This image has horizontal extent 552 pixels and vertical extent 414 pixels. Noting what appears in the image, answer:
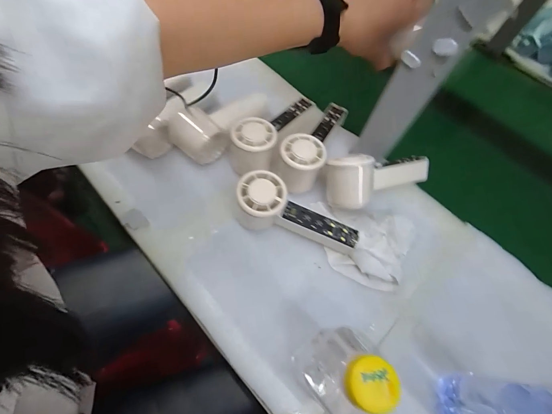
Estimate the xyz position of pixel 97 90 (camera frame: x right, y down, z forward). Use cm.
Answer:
(-11.4, -7.5, 17.6)

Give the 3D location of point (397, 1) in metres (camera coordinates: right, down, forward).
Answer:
(0.128, -0.218, 0.291)

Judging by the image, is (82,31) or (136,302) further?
(136,302)

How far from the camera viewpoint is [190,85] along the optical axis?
41.1 cm

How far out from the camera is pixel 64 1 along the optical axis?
0.156 metres

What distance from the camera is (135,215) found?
0.343m

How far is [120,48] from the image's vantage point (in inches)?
6.84

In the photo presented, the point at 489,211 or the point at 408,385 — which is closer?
the point at 408,385

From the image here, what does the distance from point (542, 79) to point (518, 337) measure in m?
0.556

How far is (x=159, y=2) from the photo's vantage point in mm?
215

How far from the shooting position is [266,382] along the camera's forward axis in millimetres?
278

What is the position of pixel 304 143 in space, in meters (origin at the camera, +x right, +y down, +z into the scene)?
(0.035, -0.079, 0.339)

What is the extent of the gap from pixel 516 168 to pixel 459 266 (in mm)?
272

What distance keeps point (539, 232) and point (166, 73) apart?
61.5 cm

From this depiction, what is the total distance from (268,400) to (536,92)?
0.760 m

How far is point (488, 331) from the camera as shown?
0.988 ft

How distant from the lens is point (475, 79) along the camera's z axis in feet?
2.031

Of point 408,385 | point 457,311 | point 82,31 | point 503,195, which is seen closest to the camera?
point 82,31

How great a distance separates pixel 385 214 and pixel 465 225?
0.113 meters

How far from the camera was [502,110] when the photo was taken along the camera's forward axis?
61.8cm

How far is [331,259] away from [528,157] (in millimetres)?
406

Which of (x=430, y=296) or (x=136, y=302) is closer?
(x=430, y=296)

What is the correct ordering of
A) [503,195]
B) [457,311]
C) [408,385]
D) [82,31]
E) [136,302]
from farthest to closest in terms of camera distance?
[503,195] → [136,302] → [457,311] → [408,385] → [82,31]
